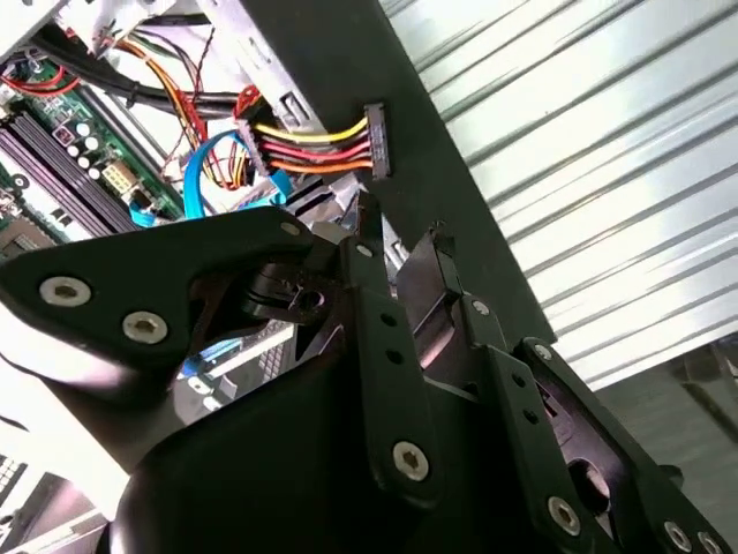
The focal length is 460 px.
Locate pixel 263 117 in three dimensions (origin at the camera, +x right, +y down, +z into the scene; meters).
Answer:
(-0.037, -0.056, 0.161)

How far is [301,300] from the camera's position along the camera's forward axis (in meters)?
0.11

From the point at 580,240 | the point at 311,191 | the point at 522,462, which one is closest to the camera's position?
the point at 522,462

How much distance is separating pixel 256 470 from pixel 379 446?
17 millimetres

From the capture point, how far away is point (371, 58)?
0.487 ft

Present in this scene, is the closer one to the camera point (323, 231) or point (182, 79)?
point (323, 231)

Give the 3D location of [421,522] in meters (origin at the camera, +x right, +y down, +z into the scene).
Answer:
(0.008, 0.034, 0.063)

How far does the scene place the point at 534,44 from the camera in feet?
1.00

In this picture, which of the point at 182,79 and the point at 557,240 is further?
the point at 557,240

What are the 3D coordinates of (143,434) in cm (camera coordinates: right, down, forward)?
(-3.3, 2.3, 6.6)

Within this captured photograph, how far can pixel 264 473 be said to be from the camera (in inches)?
2.41

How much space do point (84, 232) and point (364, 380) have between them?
1.145 ft

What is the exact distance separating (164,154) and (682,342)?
0.49 meters

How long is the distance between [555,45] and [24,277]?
33.7 cm

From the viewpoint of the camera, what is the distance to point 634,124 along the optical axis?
0.34 meters

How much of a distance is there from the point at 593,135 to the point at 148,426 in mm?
361

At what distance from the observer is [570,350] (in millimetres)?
443

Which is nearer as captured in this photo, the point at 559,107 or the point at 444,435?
the point at 444,435

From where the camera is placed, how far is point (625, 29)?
301 millimetres

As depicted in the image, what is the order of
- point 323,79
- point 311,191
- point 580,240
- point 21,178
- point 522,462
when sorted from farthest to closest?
point 580,240 → point 21,178 → point 311,191 → point 323,79 → point 522,462

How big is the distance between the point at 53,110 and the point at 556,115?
347 millimetres

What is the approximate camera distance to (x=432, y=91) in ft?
1.06

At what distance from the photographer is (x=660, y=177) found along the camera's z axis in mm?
356
